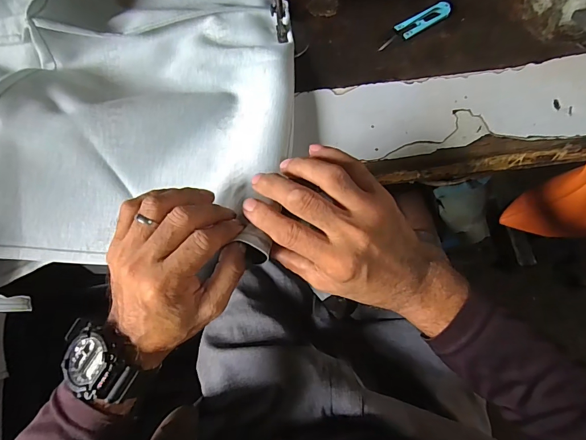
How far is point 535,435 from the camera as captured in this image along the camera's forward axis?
29.2cm

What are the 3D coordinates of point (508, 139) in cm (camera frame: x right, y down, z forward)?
(21.6, -8.1, 37.1)

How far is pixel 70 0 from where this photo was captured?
42.6 cm

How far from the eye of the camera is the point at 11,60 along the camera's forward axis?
429 millimetres

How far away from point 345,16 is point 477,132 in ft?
0.715

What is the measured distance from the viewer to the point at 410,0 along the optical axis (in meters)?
0.460

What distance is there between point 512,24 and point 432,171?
0.713 feet

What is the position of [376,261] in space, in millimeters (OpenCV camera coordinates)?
(63, 31, 279)

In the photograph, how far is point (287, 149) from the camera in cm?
35.5

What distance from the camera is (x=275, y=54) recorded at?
0.408 m

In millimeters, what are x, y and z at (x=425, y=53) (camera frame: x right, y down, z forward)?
(154, -193, 427)

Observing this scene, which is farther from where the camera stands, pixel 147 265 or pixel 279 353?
pixel 279 353

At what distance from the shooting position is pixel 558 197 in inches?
17.53

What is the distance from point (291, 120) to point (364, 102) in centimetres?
8.7

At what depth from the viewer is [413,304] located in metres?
0.302

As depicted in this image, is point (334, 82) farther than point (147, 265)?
Yes

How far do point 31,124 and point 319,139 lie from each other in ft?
0.883

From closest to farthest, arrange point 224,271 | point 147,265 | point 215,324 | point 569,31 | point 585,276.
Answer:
point 147,265, point 224,271, point 569,31, point 215,324, point 585,276

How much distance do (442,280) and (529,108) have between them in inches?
8.86

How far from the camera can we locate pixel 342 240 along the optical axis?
0.882 ft

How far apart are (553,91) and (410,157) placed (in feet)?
0.569

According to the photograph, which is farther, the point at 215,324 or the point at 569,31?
the point at 215,324

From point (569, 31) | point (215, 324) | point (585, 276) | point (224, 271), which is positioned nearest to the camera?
point (224, 271)
